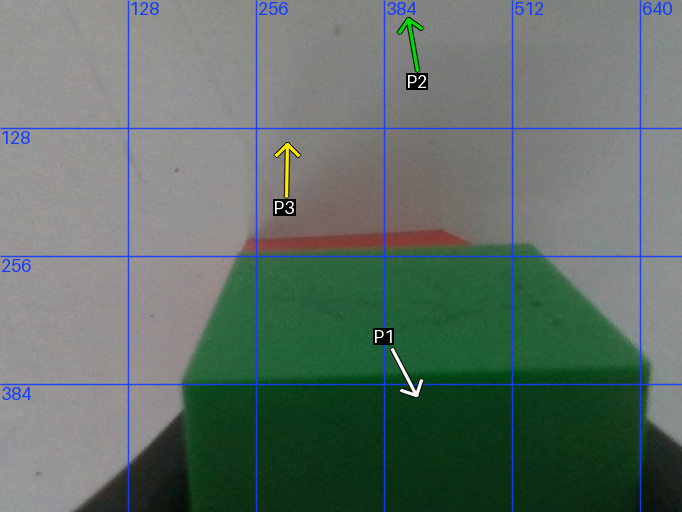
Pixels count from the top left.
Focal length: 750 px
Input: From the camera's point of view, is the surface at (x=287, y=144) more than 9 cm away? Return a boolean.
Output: True
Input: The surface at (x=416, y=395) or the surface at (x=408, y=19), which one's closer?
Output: The surface at (x=416, y=395)
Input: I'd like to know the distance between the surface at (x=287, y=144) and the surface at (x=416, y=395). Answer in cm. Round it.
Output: 10 cm
